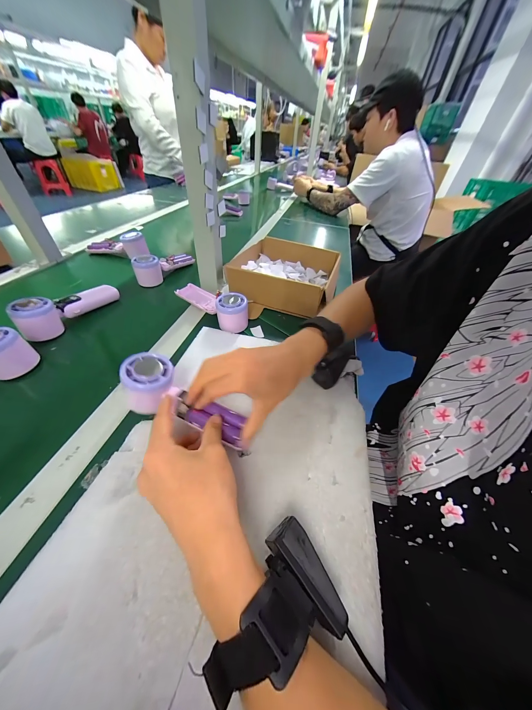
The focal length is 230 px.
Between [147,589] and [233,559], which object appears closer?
[233,559]

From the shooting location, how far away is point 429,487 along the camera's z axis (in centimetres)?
22.3

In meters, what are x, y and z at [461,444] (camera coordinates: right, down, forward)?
(0.178, 0.081, 0.211)

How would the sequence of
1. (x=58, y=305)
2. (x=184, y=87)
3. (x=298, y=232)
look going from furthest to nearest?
(x=298, y=232) → (x=58, y=305) → (x=184, y=87)

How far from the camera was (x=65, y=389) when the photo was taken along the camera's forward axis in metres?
0.42

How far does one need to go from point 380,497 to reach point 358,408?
4.25 inches

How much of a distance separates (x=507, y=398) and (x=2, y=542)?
17.24 inches

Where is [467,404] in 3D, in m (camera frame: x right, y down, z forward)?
(0.183, 0.045, 0.210)

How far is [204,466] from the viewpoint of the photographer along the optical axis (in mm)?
188

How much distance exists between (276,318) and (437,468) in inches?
13.51

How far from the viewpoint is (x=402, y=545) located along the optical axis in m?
0.21

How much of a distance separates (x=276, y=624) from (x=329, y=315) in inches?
13.07

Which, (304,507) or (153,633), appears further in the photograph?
(304,507)

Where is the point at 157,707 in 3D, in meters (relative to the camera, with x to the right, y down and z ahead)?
(-0.069, 0.224, 0.147)

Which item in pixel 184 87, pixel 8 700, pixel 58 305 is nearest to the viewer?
pixel 8 700

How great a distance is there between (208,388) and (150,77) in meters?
1.76

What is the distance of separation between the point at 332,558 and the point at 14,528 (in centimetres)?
29.0

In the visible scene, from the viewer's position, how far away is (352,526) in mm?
223

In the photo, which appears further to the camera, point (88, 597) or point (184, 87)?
point (184, 87)

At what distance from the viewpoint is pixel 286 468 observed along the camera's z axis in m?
0.26

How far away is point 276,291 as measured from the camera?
46.0 cm

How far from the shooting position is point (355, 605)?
18.8 centimetres

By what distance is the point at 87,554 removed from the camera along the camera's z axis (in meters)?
0.19
